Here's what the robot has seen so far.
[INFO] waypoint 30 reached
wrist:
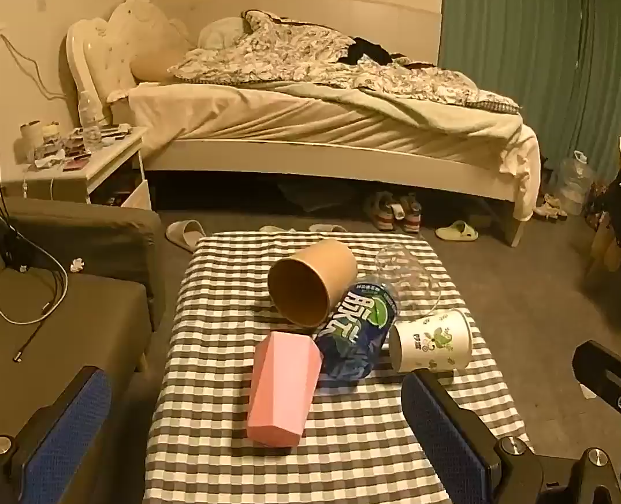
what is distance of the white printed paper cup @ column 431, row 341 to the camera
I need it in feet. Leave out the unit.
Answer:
1.2
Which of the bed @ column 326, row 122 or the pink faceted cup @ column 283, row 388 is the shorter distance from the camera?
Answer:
pink faceted cup
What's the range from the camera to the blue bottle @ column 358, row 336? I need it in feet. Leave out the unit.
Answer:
1.1
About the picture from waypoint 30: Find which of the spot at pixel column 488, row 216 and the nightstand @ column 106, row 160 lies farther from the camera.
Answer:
spot at pixel column 488, row 216
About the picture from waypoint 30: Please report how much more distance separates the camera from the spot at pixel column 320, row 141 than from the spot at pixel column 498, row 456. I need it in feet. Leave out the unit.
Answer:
4.4
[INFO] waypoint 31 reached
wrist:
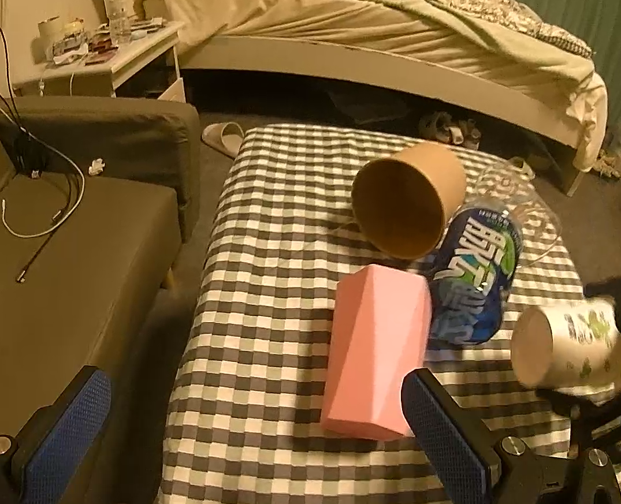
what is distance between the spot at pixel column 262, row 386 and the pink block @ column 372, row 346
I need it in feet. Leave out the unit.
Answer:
0.3
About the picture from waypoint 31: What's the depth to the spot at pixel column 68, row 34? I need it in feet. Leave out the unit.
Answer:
2.3
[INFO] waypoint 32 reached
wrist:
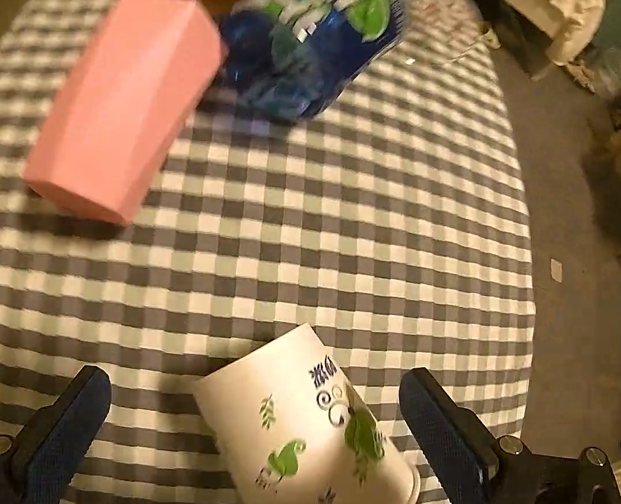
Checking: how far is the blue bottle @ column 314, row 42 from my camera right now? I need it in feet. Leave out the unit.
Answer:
0.4
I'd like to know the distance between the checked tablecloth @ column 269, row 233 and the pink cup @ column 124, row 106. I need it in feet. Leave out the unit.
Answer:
0.3
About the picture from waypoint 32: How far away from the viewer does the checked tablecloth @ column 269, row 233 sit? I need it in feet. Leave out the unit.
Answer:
0.6
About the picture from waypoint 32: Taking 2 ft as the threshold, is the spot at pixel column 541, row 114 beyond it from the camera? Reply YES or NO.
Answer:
YES.
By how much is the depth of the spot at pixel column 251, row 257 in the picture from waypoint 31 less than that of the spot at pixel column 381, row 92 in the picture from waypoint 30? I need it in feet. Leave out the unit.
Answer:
3.5
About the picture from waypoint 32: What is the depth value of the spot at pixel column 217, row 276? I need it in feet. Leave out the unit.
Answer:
0.5
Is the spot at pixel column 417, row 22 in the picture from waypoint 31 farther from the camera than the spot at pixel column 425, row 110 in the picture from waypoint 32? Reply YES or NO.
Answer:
YES.
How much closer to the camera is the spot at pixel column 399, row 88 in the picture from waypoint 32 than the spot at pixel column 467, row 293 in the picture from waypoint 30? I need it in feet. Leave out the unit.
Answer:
3.6
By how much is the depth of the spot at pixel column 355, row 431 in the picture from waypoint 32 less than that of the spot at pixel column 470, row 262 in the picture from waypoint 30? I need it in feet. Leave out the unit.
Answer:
4.6
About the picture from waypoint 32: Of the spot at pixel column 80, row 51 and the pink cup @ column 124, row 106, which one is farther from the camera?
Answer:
spot at pixel column 80, row 51
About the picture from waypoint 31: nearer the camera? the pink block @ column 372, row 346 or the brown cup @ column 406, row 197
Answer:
pink block
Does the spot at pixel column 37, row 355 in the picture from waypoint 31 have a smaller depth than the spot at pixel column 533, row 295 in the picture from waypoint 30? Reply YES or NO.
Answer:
YES.
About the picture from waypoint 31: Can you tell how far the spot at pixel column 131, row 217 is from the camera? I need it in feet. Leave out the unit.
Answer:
1.9
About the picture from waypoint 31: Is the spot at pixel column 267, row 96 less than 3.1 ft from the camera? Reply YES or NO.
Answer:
NO.
